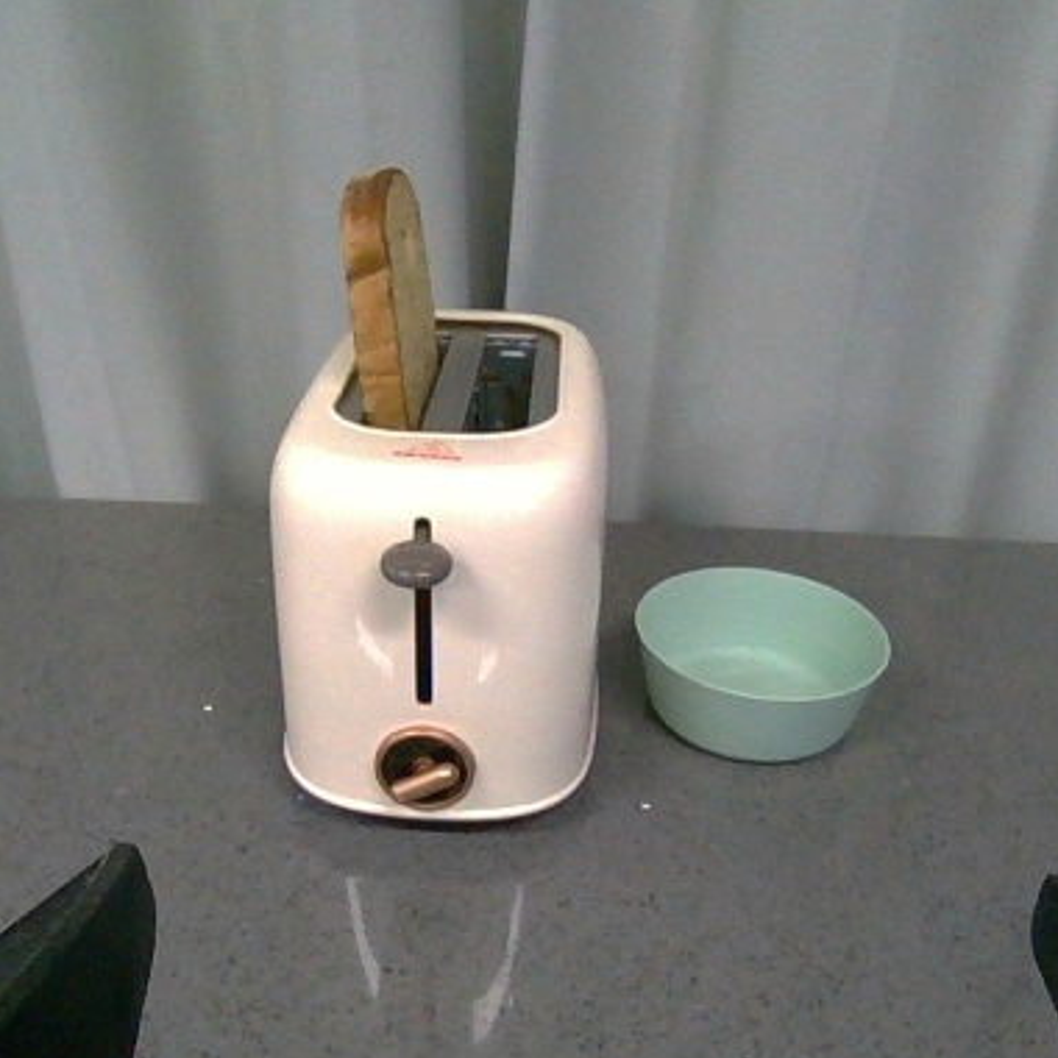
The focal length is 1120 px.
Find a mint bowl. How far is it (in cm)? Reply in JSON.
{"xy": [761, 658], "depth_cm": 58.3}
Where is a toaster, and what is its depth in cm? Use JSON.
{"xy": [435, 547], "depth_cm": 37.7}
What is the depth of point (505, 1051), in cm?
37.7
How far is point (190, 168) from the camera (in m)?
0.64
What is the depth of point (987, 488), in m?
0.72
